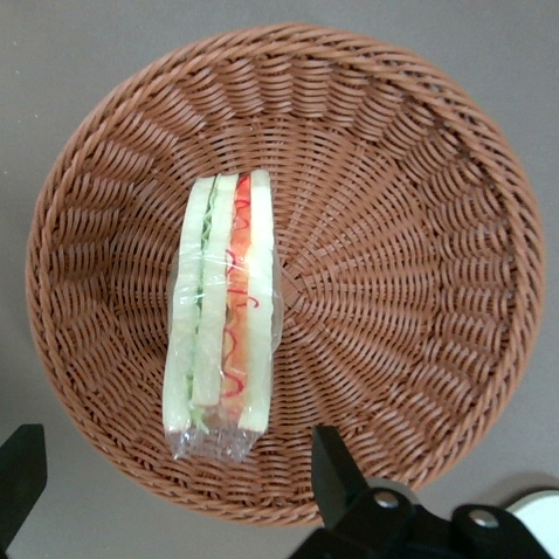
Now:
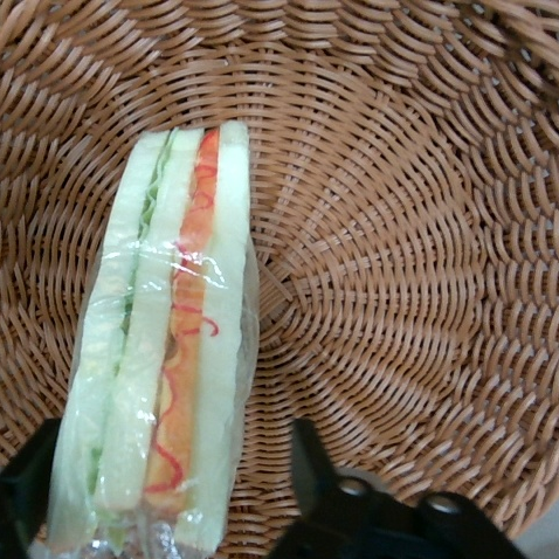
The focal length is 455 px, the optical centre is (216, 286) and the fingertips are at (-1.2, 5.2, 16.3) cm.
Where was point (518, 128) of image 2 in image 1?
[449, 168]
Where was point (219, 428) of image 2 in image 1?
[263, 359]
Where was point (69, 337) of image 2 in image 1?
[139, 325]
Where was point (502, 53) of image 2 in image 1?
[432, 124]
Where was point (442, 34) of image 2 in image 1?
[394, 111]
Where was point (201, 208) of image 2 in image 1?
[242, 228]
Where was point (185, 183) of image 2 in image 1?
[229, 211]
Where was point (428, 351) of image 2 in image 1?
[402, 326]
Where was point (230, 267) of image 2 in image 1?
[263, 264]
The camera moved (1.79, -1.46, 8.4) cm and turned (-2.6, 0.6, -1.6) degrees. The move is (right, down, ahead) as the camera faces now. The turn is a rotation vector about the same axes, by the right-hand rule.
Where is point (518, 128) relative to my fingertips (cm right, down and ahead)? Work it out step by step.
In image 1: (449, 168)
Lens distortion: small
With the camera's turn undone = (449, 168) rotated by (2.6, -0.6, 1.6) degrees = (449, 153)
Parallax in x = 449 - 518 = -69 px
Pixels from centre = 449 - 216 = 233 px
Depth = (focal length * move right - pixels from centre * move ahead) / parallax = (455 * 1.79 - 233 * 8.4) / (-69) = (814.45 - 1957.2) / (-69) = -1142.75 / (-69) = 16.6 cm
Right of the camera ≈ 11.1 cm
Down from the camera ≈ -5.9 cm
From the fingertips = (right, down, depth) - fingertips = (11.1, -5.9, 16.6) - (-1.2, 5.2, 16.3) = (12.3, -11.1, 0.3) cm
Between the fingers? no
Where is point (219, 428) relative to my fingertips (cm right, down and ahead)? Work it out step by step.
In image 1: (263, 359)
Lens distortion: small
With the camera's turn undone = (263, 359) rotated by (2.6, -0.6, 1.6) degrees = (256, 339)
Parallax in y = 339 - 428 = -89 px
Pixels from centre = 339 - 286 = 53 px
Depth = (focal length * move down - pixels from centre * move ahead) / parallax = (455 * (-1.46) - 53 * 8.4) / (-89) = (-664.3 - 445.2) / (-89) = -1109.5 / (-89) = 12.5 cm
Right of the camera = (x - centre x) * depth / focal length = (219 - 216) * 12.5 / 455 = 0.1 cm
Down from the camera = (y - centre y) * depth / focal length = (428 - 286) * 12.5 / 455 = 3.9 cm
From the fingertips = (right, down, depth) - fingertips = (0.1, 3.9, 12.5) - (-1.2, 5.2, 16.3) = (1.3, -1.3, -3.8) cm
Between the fingers? no
